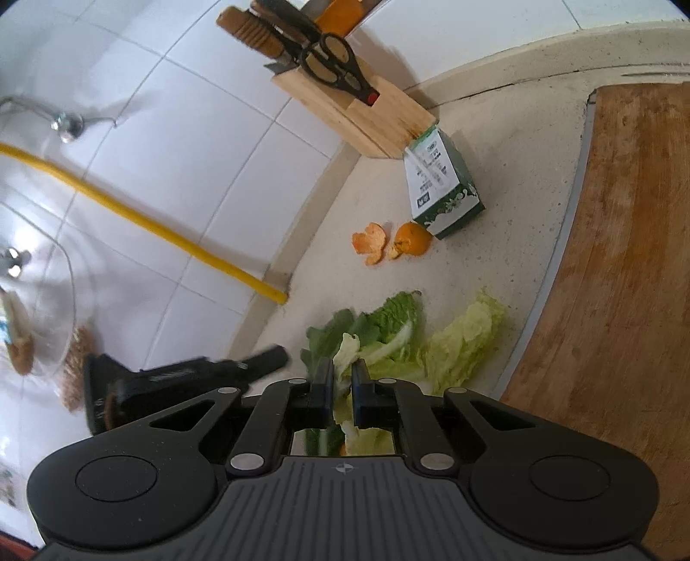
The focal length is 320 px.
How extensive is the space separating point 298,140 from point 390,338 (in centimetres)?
42.1

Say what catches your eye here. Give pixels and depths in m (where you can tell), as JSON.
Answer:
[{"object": "green carton", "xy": [440, 190], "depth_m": 0.252}, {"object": "knife block", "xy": [367, 117], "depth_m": 0.375}, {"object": "cutting board", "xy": [625, 281]}, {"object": "pale cabbage leaf", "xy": [347, 352], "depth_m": 0.136}]

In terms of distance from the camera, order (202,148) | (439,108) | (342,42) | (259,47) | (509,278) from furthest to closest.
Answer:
(202,148)
(439,108)
(342,42)
(259,47)
(509,278)

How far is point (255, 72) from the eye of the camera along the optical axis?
46.0 cm

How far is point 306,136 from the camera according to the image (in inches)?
20.99

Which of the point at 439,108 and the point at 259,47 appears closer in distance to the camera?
the point at 259,47

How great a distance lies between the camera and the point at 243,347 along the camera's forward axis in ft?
1.829

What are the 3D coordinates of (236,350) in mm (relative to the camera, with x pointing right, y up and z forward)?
(-196, -107, 554)

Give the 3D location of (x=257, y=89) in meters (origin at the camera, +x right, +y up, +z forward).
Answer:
(-0.155, 0.358, 0.473)

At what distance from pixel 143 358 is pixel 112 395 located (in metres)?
0.334

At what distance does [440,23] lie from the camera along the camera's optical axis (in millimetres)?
272

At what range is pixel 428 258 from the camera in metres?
0.297

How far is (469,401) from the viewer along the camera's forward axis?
0.081 meters

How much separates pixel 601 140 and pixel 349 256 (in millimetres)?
328

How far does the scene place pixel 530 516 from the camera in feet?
0.121

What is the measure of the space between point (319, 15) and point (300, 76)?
0.159m

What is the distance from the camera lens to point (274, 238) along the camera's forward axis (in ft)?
1.823

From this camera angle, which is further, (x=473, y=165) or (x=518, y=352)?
(x=473, y=165)
